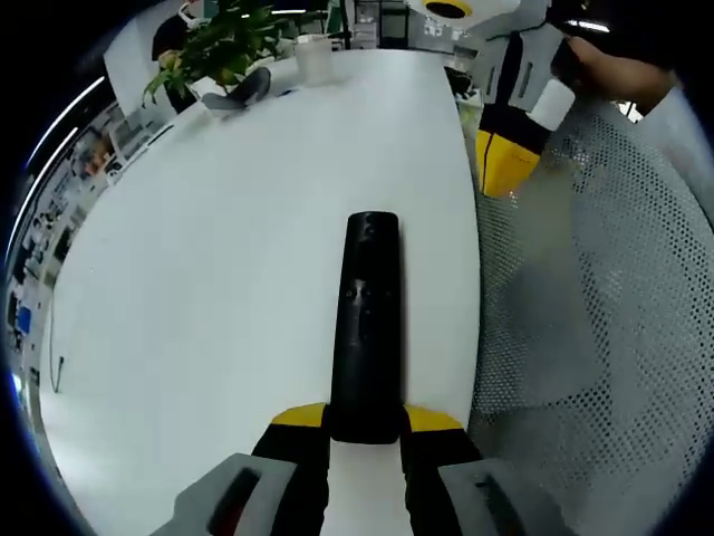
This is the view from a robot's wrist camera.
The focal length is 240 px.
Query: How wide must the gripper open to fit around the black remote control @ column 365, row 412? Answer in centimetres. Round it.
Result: 3 cm
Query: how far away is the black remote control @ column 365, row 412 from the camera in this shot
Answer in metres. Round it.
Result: 0.10 m
